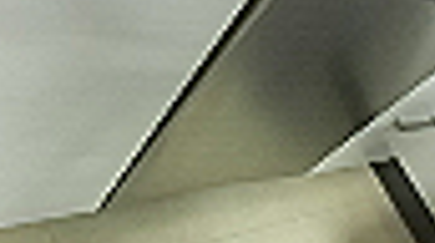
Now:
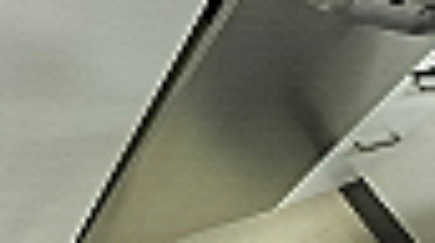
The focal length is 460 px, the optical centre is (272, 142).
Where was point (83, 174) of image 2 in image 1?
[140, 107]
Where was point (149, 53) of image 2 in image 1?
[215, 3]
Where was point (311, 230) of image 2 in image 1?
[338, 199]
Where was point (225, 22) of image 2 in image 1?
out of view
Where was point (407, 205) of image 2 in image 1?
out of view
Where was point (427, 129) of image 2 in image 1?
out of view
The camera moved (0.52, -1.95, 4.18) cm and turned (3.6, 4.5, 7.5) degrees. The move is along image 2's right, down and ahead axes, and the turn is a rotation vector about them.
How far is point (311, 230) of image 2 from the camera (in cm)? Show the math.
Match in image 1: (338, 199)
Lens distortion: small
With the camera's turn undone = (338, 199) rotated by (-3.6, -4.5, -7.5) degrees = (311, 221)
Disparity in y = 221 - 230 = -9 px, too small to triangulate
Depth ≈ 149.9 cm
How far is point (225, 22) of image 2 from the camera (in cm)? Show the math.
Match in image 1: out of view, so can't triangulate
Depth ≈ 50.6 cm
